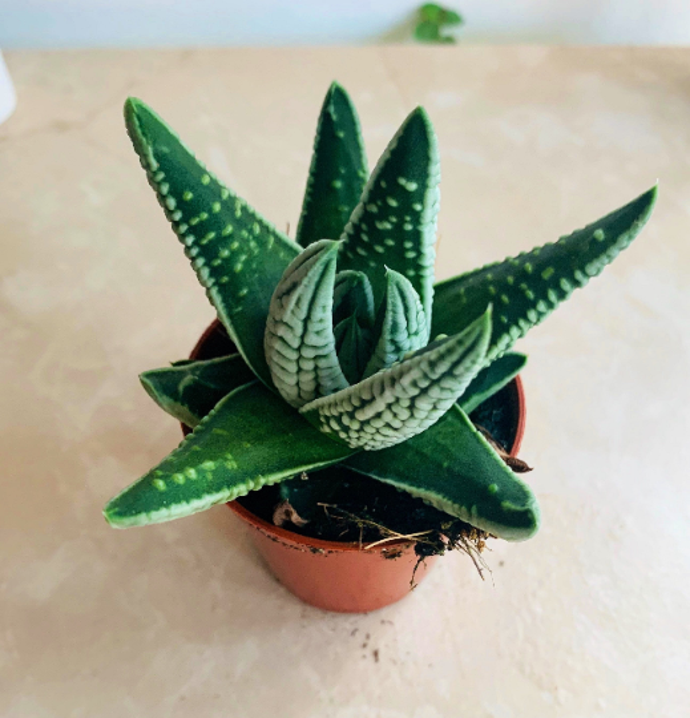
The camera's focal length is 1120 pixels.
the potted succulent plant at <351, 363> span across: 3.4 in.
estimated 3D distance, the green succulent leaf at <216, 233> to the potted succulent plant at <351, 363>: 1.3 in.
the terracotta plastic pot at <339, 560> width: 2.5 in.
